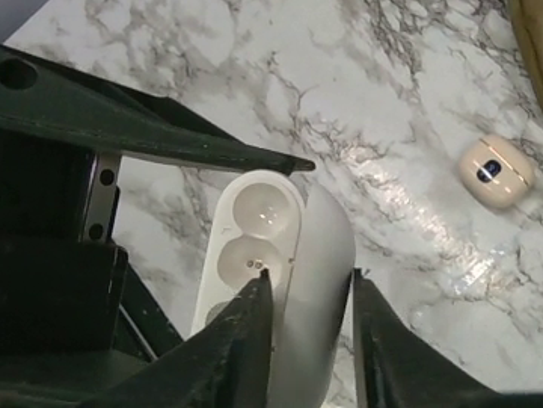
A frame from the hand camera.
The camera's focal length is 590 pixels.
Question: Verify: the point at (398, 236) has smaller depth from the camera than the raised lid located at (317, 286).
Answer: No

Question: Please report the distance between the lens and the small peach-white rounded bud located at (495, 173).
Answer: 42.1 centimeters

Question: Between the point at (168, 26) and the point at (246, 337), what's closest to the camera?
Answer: The point at (246, 337)

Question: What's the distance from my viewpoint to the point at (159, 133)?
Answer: 16.6 centimeters

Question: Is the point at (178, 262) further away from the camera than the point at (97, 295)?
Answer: Yes

